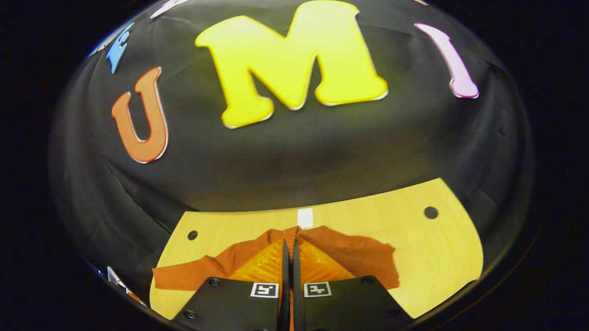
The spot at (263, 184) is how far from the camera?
That's 18.6 in.
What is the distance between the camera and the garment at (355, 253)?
13.5 in.
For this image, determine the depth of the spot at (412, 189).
Roughly 19.1 in from the viewpoint.
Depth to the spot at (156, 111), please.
Its depth is about 12.1 in.
